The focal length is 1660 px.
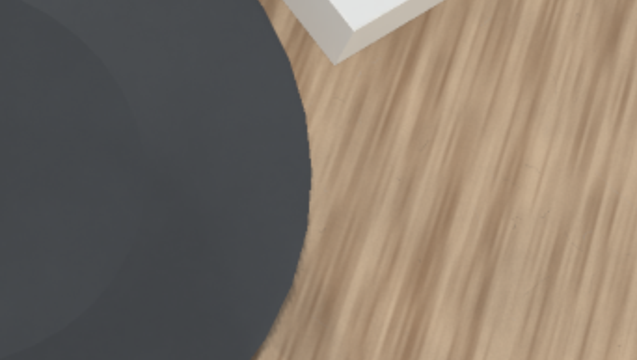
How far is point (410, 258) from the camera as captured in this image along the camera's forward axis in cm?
52.5

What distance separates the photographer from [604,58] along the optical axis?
1.889ft

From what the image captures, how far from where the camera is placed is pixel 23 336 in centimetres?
47.9

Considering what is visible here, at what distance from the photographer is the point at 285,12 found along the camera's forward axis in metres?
0.549

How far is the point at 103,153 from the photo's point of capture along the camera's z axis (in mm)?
508

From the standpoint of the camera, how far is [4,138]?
50.2cm
